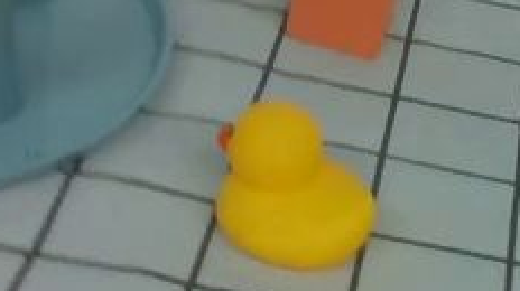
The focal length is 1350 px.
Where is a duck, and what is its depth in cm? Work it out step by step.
Position in the image: (294, 209)
Edges: (231, 125), (336, 265)
Size in pixels = √((336 − 231)² + (265 − 125)²) = 175 px
Actual size ≈ 5.4 cm
Distance = focal length × actual size / size in pixels = 1350 × 5.4 / 175 = 41.7 cm
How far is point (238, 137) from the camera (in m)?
0.41
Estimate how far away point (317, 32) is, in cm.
50.8
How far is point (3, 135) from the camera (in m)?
0.44
